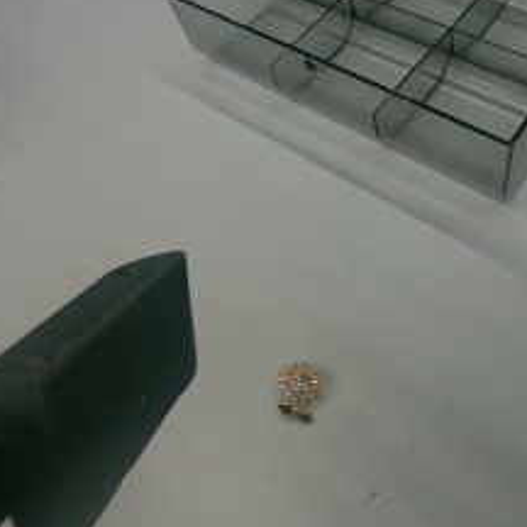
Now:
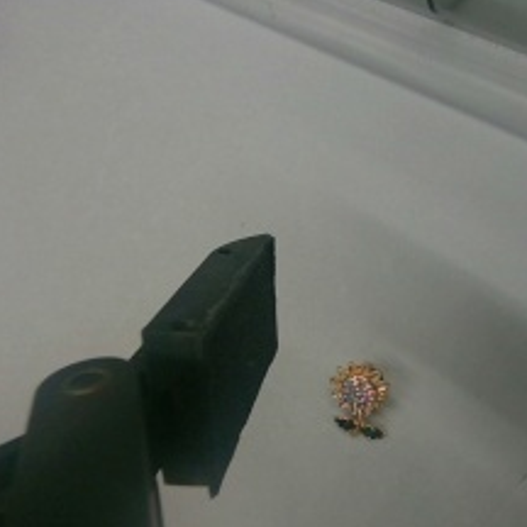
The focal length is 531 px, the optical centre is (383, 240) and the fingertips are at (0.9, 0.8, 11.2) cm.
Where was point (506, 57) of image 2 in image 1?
[425, 172]
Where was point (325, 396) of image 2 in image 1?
[273, 385]
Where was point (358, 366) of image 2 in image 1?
[301, 364]
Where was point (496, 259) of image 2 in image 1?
[406, 303]
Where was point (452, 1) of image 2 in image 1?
[392, 132]
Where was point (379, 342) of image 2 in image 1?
[318, 352]
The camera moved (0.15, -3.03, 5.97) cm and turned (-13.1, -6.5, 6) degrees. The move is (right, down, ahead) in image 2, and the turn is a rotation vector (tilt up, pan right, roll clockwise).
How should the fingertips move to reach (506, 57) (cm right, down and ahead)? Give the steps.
Match in image 1: (425, 172)
Lens distortion: small
Without the rotation = (425, 172) rotated by (13.1, 6.5, -6) degrees = (476, 33)
Parallax in x = 476 - 506 = -30 px
Pixels from centre = 476 - 383 = 93 px
Depth = (focal length * move right - pixels from centre * move ahead) / parallax = (531 * 0.15 - 93 * 5.97) / (-30) = (79.65 - 555.21) / (-30) = -475.56 / (-30) = 15.9 cm
Right of the camera = (x - centre x) * depth / focal length = (506 - 383) * 15.9 / 531 = 3.7 cm
Down from the camera = (y - centre y) * depth / focal length = (57 - 240) * 15.9 / 531 = -5.5 cm
Offset = (right, down, depth) - fingertips = (3.7, -5.5, 15.9) - (0.9, 0.8, 11.2) = (2.8, -6.3, 4.7) cm
Between the fingers? no
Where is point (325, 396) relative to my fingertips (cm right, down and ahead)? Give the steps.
Match in image 1: (273, 385)
Lens distortion: small
Without the rotation = (273, 385) rotated by (13.1, 6.5, -6) degrees = (346, 266)
Parallax in y = 266 - 396 = -130 px
Pixels from centre = 266 - 240 = 26 px
Depth = (focal length * move down - pixels from centre * move ahead) / parallax = (531 * (-3.03) - 26 * 5.97) / (-130) = (-1608.93 - 155.22) / (-130) = -1764.15 / (-130) = 13.6 cm
Right of the camera = (x - centre x) * depth / focal length = (325 - 383) * 13.6 / 531 = -1.5 cm
Down from the camera = (y - centre y) * depth / focal length = (396 - 240) * 13.6 / 531 = 4.0 cm
Offset = (right, down, depth) - fingertips = (-1.5, 4.0, 13.6) - (0.9, 0.8, 11.2) = (-2.4, 3.2, 2.4) cm
Between the fingers? no
